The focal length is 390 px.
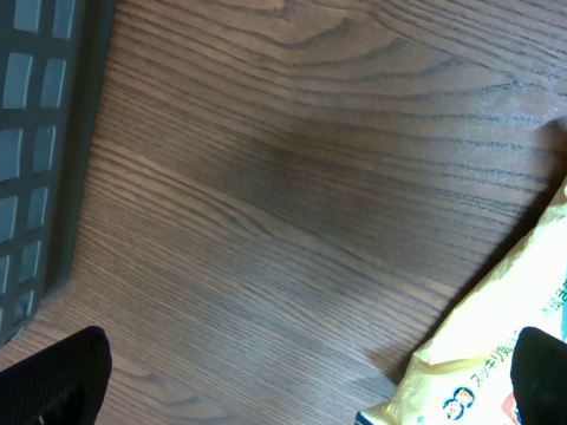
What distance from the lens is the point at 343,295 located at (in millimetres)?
246

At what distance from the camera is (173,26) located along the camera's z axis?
237 mm

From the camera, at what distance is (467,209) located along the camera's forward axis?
214mm

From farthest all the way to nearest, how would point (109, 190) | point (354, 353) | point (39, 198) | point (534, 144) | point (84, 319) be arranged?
point (84, 319)
point (109, 190)
point (354, 353)
point (39, 198)
point (534, 144)

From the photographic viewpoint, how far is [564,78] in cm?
18.7

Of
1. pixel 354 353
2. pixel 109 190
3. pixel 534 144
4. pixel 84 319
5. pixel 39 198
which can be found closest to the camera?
pixel 534 144

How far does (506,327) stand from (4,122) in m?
0.276

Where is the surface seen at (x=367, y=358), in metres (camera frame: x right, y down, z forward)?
(0.056, 0.097, 0.251)

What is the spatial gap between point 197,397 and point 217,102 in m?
0.220

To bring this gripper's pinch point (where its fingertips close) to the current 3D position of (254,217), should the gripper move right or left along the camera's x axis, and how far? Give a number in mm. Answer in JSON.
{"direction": "left", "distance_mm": 23}

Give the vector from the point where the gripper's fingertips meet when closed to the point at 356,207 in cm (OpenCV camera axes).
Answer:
(4.0, -3.7, 13.6)

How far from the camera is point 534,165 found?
0.199 m

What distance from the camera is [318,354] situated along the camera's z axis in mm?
261

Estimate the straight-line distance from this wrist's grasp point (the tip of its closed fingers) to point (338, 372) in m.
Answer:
0.184

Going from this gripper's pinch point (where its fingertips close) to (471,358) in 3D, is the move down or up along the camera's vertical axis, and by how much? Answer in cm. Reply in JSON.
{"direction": "down", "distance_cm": 5.0}

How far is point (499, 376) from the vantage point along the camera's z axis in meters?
0.204

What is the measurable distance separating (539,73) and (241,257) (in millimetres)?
202

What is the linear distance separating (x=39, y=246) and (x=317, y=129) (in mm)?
185

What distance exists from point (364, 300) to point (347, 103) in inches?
4.82

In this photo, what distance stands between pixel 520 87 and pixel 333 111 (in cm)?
9.9

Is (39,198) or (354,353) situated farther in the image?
(354,353)

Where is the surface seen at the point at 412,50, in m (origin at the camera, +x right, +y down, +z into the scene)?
(0.070, -0.088, 0.204)

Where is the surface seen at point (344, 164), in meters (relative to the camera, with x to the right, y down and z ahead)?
(0.036, -0.028, 0.227)

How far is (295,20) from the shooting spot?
217 millimetres

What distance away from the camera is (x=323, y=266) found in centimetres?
24.5

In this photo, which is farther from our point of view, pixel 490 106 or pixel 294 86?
pixel 294 86

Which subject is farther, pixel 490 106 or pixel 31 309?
pixel 31 309
